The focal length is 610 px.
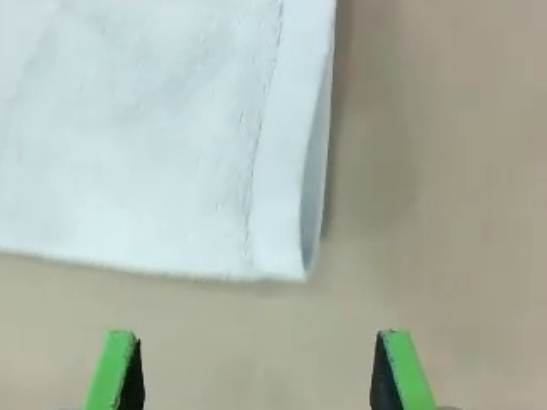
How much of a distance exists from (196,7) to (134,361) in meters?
0.136

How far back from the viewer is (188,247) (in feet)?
0.798

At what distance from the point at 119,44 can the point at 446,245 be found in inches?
5.74

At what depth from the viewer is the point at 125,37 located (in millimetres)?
223

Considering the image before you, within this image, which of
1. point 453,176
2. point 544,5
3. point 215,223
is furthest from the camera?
point 215,223

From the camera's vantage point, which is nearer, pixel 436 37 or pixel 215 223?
pixel 436 37

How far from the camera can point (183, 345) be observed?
0.258m

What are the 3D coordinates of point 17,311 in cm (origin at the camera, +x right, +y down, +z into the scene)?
(-12.0, 5.1, 27.0)

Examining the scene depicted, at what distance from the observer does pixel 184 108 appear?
0.227m

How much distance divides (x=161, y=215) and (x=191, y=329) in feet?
0.170

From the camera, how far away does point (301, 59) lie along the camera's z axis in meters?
0.214

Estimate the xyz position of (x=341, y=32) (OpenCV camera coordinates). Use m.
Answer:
(0.025, -0.061, 0.210)

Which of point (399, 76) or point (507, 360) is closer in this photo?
point (399, 76)

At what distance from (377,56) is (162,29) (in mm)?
79

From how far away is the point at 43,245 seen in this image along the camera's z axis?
25.5 cm

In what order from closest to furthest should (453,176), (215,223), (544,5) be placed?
(544,5), (453,176), (215,223)

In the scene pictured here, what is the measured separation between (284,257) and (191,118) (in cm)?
6.4

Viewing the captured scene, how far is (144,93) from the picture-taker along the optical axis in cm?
22.8

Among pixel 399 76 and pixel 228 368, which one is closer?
pixel 399 76

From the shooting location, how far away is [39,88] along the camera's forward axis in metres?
0.235

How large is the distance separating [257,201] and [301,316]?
5.0 cm

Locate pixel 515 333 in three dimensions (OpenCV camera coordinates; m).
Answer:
(0.098, 0.051, 0.231)

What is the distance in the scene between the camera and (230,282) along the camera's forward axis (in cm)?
24.5
